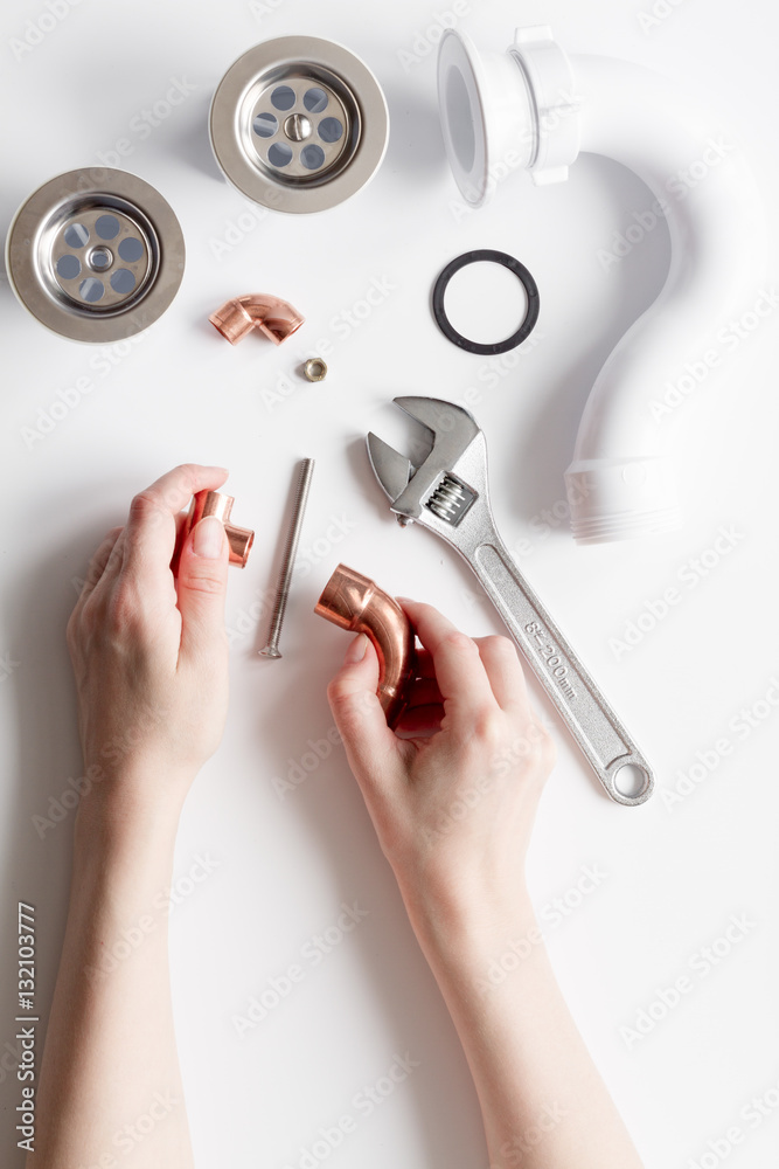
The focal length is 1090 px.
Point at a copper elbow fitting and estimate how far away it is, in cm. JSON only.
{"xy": [378, 627], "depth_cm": 47.5}
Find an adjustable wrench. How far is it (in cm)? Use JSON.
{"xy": [501, 580], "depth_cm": 50.0}
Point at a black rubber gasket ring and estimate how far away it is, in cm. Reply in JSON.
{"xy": [520, 277], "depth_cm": 50.6}
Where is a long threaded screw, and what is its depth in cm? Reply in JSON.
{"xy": [290, 559], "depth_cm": 49.0}
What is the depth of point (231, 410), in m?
0.497
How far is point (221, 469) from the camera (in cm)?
48.5
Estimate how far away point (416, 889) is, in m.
0.466
